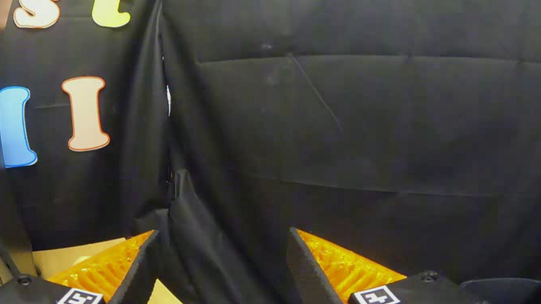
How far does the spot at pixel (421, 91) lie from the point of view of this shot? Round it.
~56 centimetres
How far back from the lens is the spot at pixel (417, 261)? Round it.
~60 centimetres
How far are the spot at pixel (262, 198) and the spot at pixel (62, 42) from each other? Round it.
~98 centimetres
